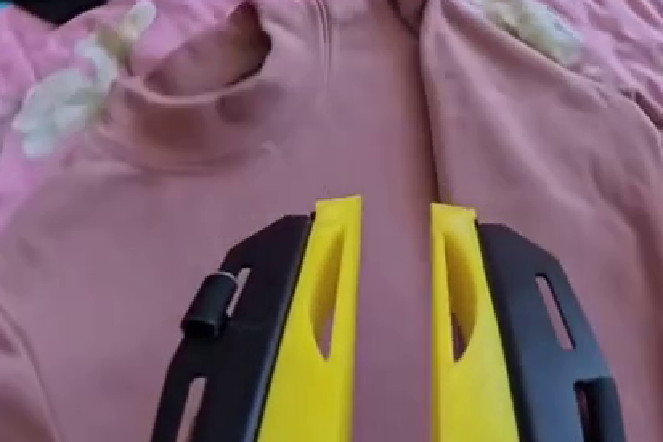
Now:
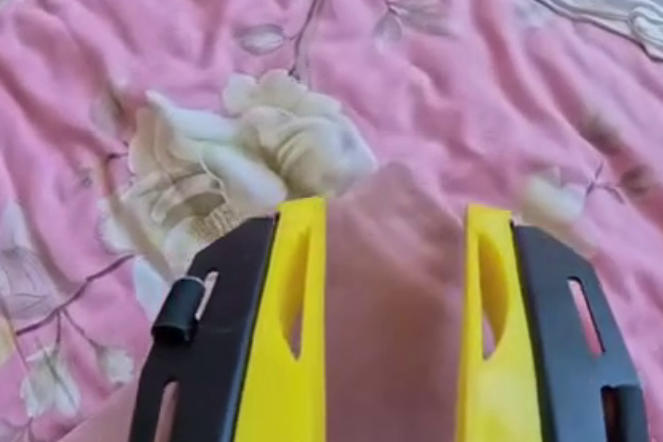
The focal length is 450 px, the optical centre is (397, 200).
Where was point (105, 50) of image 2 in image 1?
out of view
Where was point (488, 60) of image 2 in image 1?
out of view
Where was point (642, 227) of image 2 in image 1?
out of view
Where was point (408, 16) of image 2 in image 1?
out of view
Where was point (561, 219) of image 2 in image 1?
out of view
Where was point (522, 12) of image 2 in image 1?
out of view
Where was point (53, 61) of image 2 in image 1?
out of view
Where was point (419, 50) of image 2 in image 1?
out of view
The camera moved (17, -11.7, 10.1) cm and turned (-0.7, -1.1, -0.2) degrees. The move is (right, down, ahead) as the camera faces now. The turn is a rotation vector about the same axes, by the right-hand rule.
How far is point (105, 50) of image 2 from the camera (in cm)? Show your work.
Same point in image 1: out of view, so can't triangulate
Estimated depth ≈ 25.3 cm
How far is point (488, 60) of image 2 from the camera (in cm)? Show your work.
Same point in image 1: out of view, so can't triangulate
Estimated depth ≈ 27.3 cm
